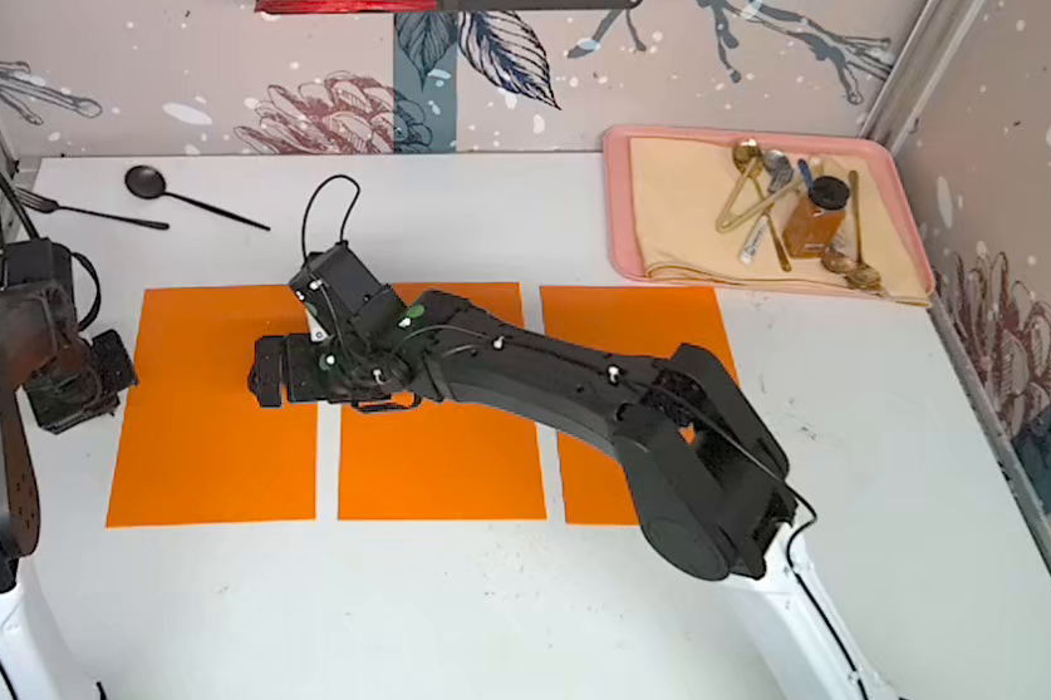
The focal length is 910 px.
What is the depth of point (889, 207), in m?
1.16
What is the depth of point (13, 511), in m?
0.53
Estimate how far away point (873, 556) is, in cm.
90.6
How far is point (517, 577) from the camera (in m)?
0.88
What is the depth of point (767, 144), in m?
1.22
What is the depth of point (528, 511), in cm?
92.0
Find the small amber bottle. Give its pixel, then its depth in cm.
(813, 225), 106.8 cm
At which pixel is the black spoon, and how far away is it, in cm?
(145, 181), 118.6 cm
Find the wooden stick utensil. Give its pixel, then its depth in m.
(858, 257), 1.105 m
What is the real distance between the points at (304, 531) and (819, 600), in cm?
47.5
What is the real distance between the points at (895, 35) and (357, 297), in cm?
84.9
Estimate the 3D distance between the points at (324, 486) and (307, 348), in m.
0.17
